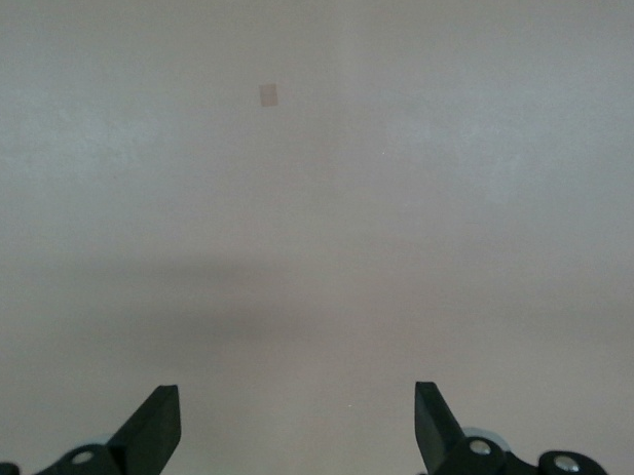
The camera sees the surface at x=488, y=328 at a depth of 582mm.
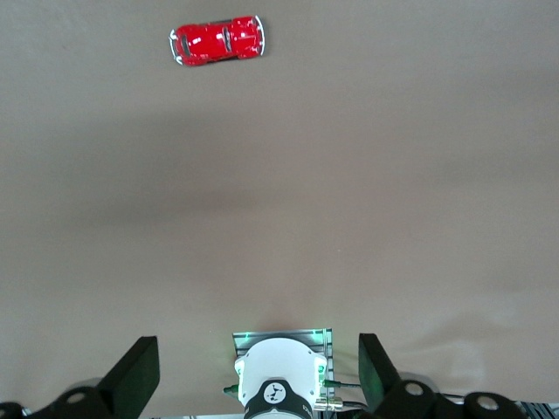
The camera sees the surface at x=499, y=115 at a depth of 461mm.
